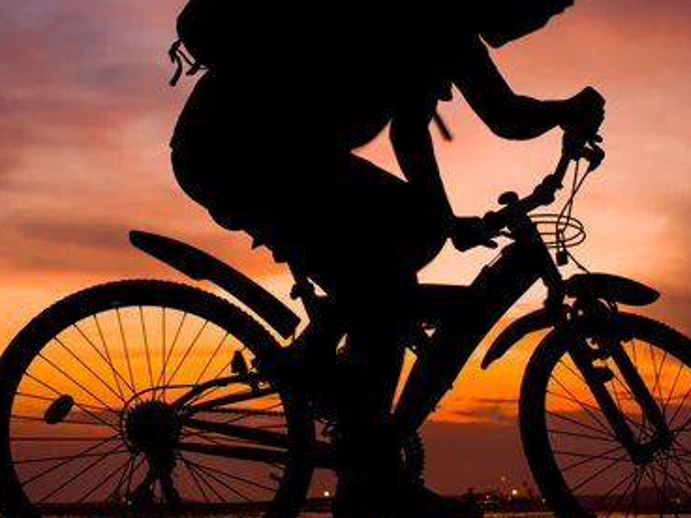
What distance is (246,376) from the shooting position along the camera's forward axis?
5044mm

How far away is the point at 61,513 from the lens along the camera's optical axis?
5.17 meters

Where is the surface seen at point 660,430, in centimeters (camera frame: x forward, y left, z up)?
(521, -150, -82)

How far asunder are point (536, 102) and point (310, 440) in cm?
179

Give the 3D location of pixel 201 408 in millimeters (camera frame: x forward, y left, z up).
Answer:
(5108, 651, -679)

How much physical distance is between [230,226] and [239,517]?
4.57 feet

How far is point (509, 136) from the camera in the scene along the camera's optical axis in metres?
4.75

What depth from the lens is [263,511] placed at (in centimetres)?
498

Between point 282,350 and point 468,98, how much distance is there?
138 cm

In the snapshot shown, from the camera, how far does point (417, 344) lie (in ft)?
16.2

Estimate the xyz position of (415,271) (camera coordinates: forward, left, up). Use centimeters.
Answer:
(481, -31, -5)

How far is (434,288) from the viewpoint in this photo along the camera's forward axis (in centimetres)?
492

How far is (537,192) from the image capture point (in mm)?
4946

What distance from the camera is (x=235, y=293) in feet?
16.3

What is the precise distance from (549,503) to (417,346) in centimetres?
97

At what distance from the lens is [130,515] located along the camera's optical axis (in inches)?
203
